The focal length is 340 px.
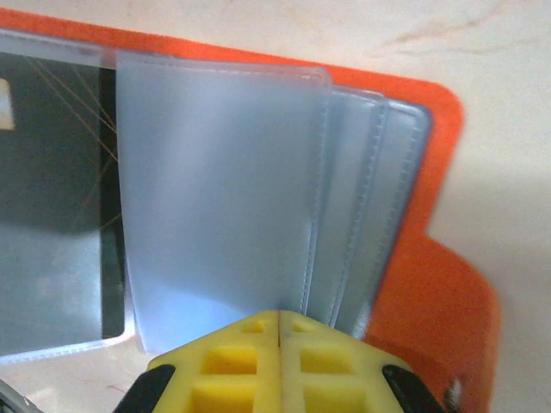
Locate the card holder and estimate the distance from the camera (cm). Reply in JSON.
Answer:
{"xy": [430, 284], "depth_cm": 7.5}

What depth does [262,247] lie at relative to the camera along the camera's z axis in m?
0.086

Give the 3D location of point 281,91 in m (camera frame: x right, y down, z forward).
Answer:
(0.002, -0.024, 0.071)

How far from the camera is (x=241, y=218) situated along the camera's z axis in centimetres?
8.5

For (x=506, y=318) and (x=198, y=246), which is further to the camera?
(x=198, y=246)

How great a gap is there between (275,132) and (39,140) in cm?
6.9

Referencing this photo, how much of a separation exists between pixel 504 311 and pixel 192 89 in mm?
83

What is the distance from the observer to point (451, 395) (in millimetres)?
81

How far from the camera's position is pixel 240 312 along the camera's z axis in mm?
97

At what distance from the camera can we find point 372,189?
7.1 centimetres

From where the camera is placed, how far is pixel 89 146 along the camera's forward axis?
0.093 metres

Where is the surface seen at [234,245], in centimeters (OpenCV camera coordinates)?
(-1.0, 1.0, 8.9)

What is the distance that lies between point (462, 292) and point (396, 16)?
5.8 centimetres

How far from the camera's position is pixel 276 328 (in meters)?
0.079

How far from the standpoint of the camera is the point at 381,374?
61 millimetres

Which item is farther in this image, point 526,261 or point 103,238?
point 103,238

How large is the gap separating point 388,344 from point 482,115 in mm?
56
